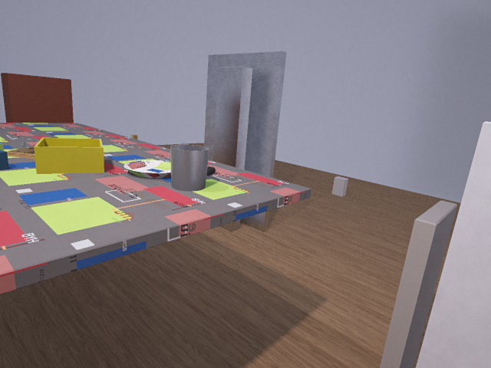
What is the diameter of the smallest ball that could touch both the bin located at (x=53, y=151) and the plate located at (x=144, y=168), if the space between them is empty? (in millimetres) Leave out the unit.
54
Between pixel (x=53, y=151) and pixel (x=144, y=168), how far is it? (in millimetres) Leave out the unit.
246
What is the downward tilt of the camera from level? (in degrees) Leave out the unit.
15
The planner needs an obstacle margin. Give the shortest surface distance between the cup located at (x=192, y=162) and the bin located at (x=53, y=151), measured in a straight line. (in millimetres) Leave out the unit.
219
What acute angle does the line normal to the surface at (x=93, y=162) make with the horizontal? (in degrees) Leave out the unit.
0
